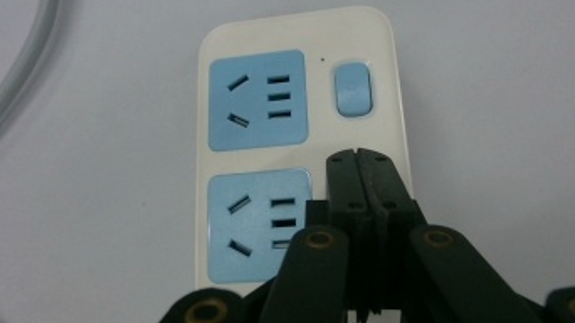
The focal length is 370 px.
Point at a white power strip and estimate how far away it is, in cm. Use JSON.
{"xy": [296, 37], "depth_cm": 12.8}
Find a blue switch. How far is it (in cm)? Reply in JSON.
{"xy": [355, 88], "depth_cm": 12.0}
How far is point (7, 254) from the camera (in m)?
0.155
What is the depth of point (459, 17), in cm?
15.5
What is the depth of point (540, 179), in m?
0.136
